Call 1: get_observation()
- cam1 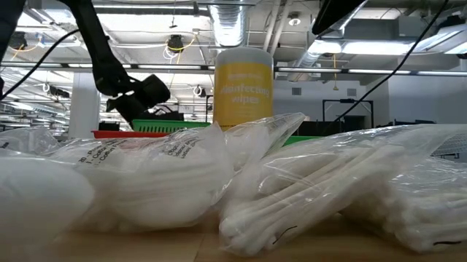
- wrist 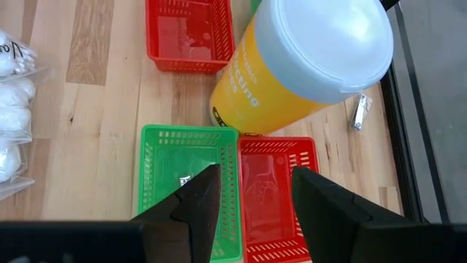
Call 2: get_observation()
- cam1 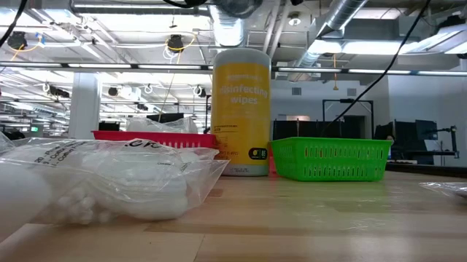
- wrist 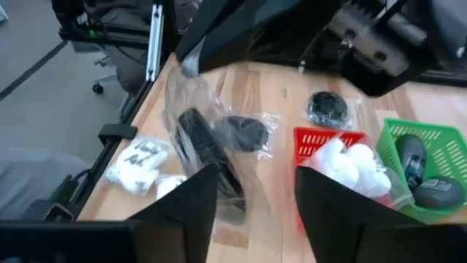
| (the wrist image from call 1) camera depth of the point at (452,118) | 1.967 m |
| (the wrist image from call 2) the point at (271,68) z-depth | 0.541 m |
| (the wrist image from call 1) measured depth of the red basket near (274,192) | 0.351 m |
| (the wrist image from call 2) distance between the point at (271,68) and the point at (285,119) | 0.156 m |
